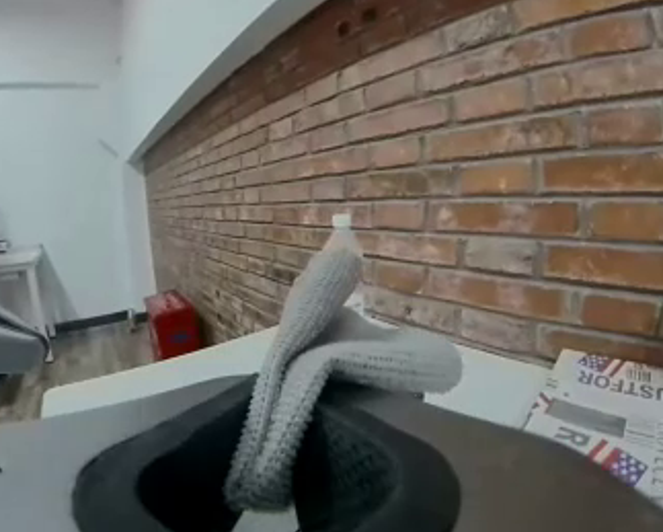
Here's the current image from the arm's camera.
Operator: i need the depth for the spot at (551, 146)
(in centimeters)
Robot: Roughly 37.5cm
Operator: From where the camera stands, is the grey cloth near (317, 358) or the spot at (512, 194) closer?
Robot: The grey cloth near (317, 358)
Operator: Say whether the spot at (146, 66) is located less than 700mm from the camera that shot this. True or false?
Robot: False
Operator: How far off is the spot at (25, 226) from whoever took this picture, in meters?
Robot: Roughly 1.754m
